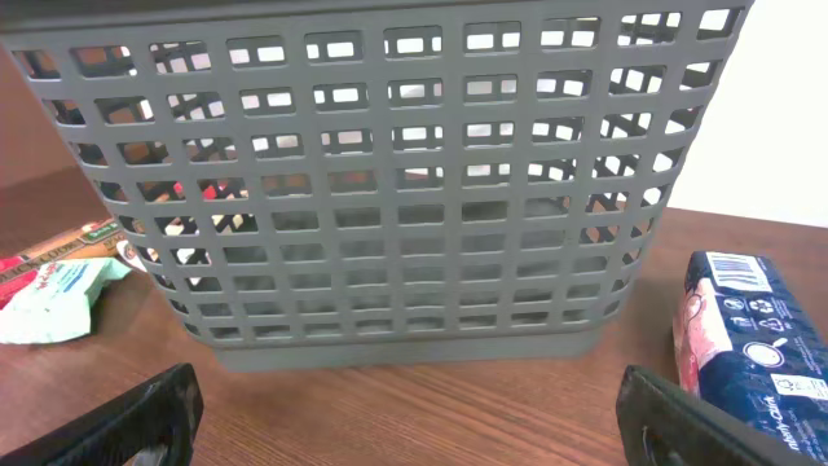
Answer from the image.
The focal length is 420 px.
Query: Scanning sideways across the image, starting from which edge, right or left, would the green packet near x=44, y=316 turn up later? Answer in JSON.
Result: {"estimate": "right"}
Query: If this photo were flipped horizontally, would the green packet near x=44, y=316 appear on the left or right side of the gripper? Answer in JSON.
Result: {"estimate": "right"}
